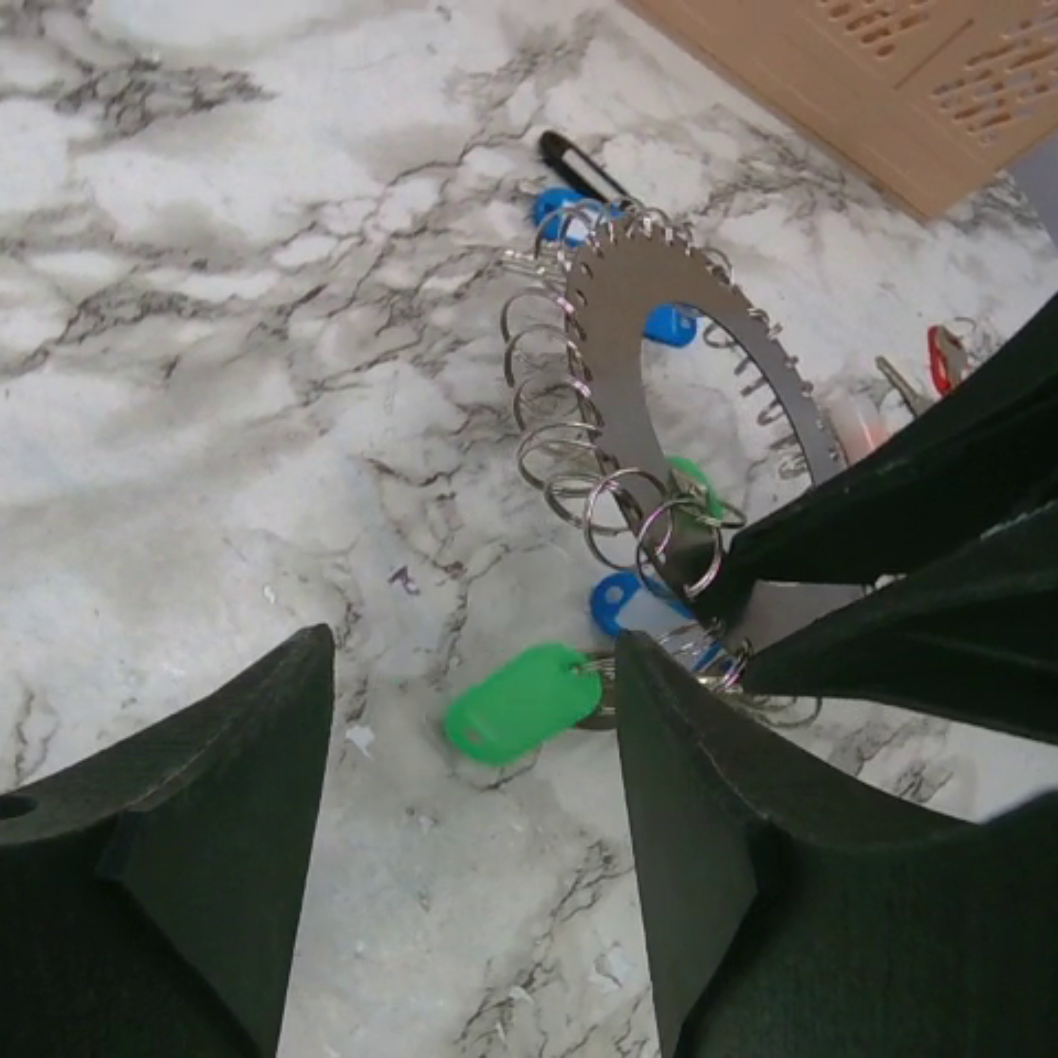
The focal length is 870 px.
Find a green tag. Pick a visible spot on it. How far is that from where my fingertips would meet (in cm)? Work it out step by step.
Where the fingertips would meet: pixel (472, 649), depth ≈ 14.9 cm
Green tag: pixel (532, 699), depth ≈ 21.0 cm
Forward = object depth − fingertip depth = 21.0 − 14.9 = 6.1 cm
Right of the fingertips ≈ 1.2 cm
Down from the fingertips ≈ 2.0 cm
Straight-line distance = √(forward² + right² + down²) = √(6.1² + 1.2² + 2.0²) = 6.5 cm
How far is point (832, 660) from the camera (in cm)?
18.9
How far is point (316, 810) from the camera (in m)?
0.134
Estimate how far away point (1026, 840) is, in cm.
3.6
